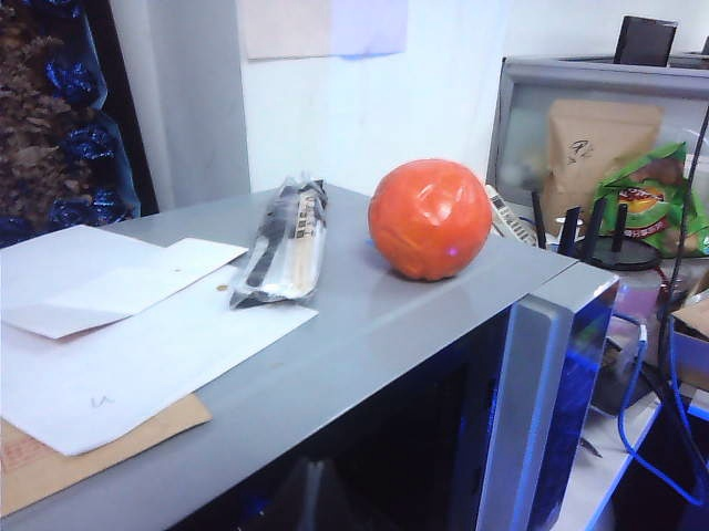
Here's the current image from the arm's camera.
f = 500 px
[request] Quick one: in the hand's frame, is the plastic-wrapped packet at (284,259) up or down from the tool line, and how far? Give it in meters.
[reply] down 0.071 m
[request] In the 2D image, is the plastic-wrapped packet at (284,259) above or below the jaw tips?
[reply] above
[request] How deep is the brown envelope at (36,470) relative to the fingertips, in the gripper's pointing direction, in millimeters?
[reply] 50 mm
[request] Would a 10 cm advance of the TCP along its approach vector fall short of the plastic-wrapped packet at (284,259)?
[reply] yep
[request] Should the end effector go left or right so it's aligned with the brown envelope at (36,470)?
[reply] left
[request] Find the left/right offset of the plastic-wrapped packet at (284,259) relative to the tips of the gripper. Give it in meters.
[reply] left 0.044 m
